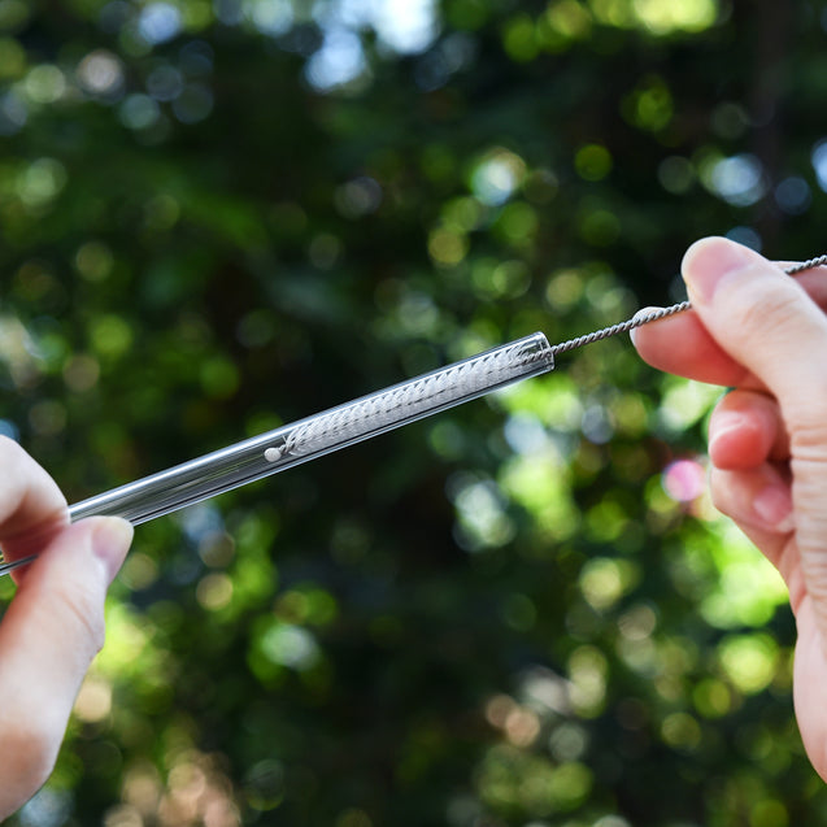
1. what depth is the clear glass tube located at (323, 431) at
Around 32.9 cm.
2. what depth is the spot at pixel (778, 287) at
Around 32.6 cm.
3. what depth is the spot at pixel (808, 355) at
Around 32.2 cm.
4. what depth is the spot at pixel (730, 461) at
Around 35.3 cm.
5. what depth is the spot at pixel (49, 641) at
Around 28.8 cm.
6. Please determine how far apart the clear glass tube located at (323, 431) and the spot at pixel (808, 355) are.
Around 10.5 cm.
